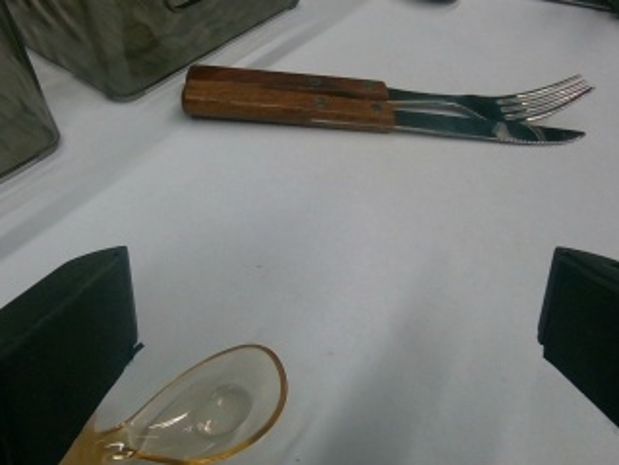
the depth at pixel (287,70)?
22.9 centimeters
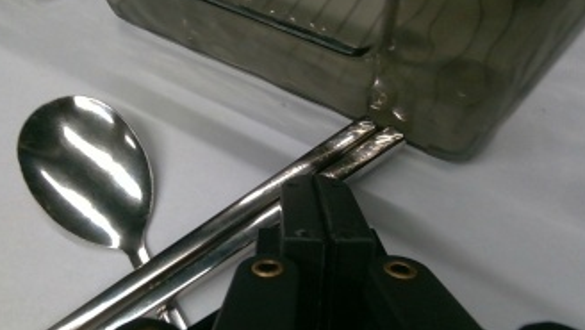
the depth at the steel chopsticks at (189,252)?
9.4 centimeters
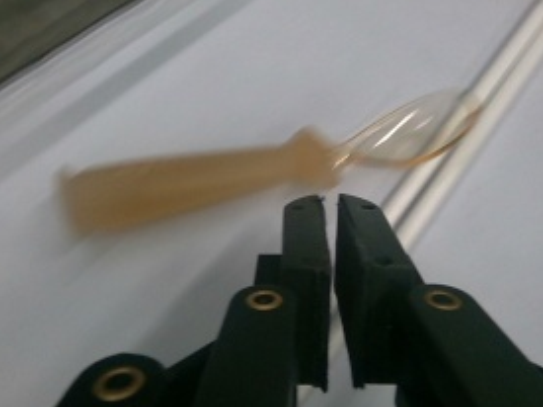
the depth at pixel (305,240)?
8.3 centimeters
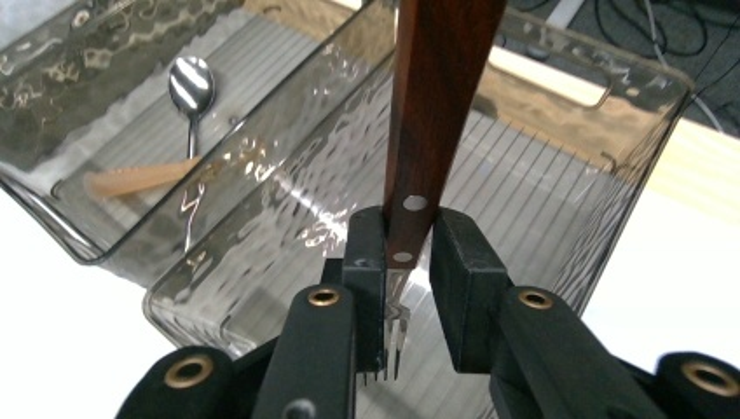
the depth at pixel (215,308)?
21.6 centimeters
